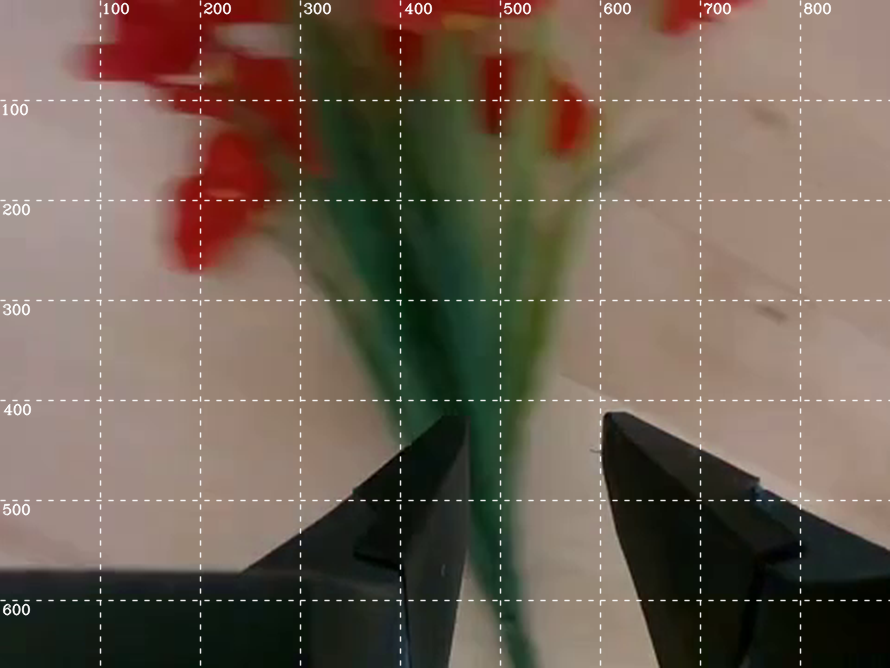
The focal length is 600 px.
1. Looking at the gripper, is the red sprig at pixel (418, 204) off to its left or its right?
left
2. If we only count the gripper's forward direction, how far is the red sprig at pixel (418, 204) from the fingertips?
about 5.6 centimetres
